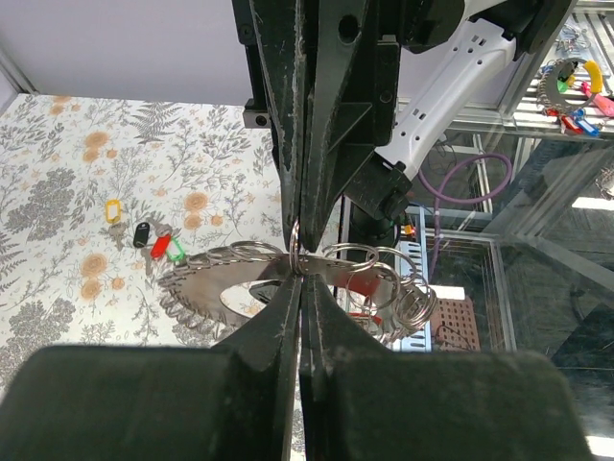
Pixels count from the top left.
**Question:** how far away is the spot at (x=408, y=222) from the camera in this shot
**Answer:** 601 millimetres.

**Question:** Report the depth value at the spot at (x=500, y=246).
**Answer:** 574 millimetres.

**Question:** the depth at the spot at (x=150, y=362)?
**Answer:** 33 millimetres.

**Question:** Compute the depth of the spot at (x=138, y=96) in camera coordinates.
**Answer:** 821 millimetres.

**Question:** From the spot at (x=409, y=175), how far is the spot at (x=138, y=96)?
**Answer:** 658 millimetres.

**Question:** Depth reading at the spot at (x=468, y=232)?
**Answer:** 588 millimetres.

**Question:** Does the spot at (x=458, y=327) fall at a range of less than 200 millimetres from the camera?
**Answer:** No.

